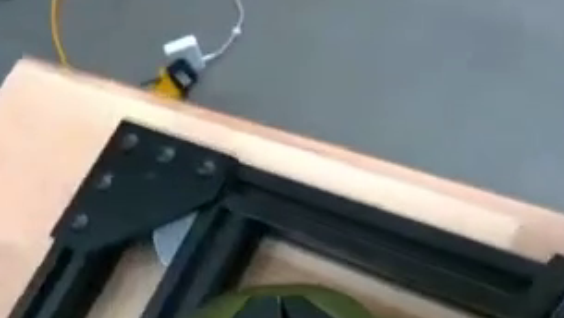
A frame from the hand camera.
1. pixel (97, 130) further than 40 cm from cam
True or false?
false
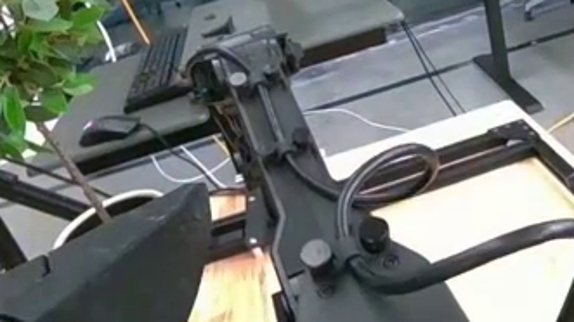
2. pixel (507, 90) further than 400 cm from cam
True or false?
false
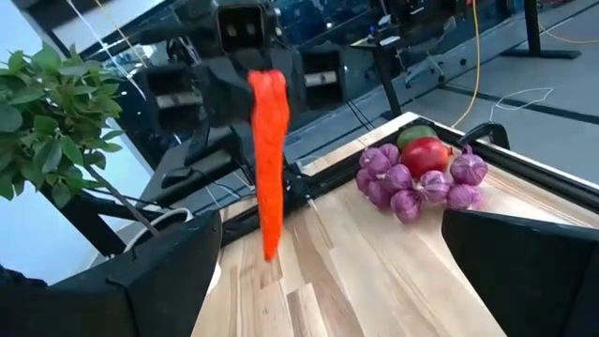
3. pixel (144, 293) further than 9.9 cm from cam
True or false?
false
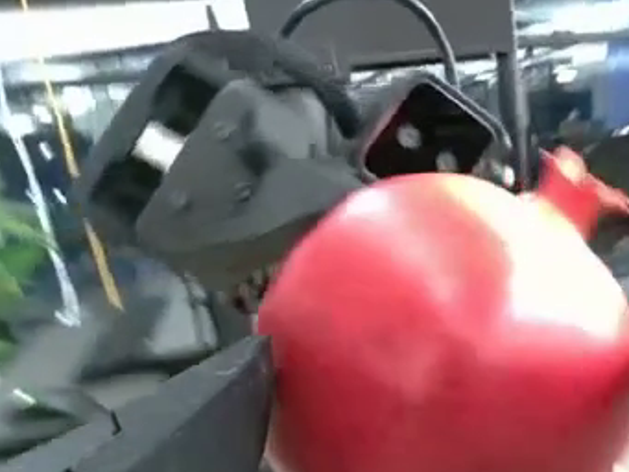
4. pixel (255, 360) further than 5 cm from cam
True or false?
true
